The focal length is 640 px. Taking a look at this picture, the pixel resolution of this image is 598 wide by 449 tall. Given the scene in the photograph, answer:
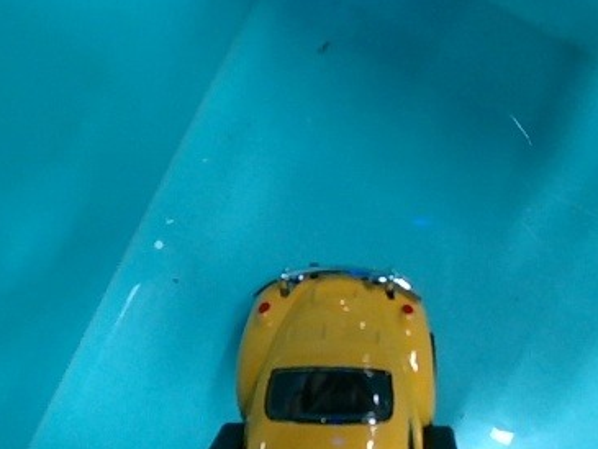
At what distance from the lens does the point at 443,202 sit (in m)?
0.163

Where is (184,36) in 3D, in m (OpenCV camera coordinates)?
(-0.026, -0.044, 0.153)

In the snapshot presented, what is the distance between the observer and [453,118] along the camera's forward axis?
0.161 meters

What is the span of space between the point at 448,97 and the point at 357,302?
0.058 m

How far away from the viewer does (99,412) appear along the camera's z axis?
187 mm

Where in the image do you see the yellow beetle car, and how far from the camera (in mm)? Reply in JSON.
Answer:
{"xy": [335, 443], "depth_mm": 129}

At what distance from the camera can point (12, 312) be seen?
154 mm

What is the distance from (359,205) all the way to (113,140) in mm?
62

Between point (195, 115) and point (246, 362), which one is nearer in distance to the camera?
point (246, 362)

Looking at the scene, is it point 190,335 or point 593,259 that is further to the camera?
point 190,335

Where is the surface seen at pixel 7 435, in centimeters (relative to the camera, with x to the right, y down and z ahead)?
(-7.9, 5.8, 18.3)

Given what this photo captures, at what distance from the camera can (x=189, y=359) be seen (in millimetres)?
180

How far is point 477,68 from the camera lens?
0.159 metres

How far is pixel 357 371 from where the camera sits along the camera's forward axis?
0.134 metres

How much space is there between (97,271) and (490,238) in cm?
10.5

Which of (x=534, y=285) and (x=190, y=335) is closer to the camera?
(x=534, y=285)

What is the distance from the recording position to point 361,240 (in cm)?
16.8
